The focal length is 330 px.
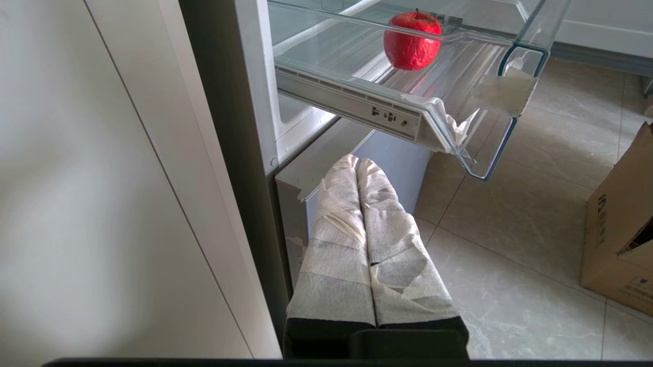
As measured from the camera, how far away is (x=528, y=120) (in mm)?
1859

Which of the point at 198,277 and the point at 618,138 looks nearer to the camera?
the point at 198,277

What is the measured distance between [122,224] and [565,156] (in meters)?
1.948

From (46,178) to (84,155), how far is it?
2.7 centimetres

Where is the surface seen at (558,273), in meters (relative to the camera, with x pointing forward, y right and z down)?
(1.218, 0.857, 0.317)

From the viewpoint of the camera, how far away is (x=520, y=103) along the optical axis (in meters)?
0.270

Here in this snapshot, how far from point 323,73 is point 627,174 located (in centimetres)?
136.5

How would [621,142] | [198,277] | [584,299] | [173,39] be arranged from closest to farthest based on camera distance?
[173,39]
[198,277]
[584,299]
[621,142]

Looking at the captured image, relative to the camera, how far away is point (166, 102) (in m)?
0.274

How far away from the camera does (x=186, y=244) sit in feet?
1.193

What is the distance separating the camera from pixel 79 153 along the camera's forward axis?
0.759ft

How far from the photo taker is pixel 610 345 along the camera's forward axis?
1046mm

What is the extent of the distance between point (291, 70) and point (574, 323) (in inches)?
49.48

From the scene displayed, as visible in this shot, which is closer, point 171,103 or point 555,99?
point 171,103

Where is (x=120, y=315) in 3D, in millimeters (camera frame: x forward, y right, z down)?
(320, -200, 124)

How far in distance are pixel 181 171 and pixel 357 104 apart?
0.196 m

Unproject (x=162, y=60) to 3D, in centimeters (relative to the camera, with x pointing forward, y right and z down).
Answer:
(25.7, -12.7, -9.8)

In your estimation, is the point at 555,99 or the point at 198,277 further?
the point at 555,99

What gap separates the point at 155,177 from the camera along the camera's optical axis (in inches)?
11.54

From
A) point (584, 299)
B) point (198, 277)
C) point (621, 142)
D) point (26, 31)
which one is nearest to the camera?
point (26, 31)

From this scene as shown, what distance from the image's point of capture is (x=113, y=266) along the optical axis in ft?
0.957

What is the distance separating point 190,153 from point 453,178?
4.734ft

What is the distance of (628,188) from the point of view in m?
1.139
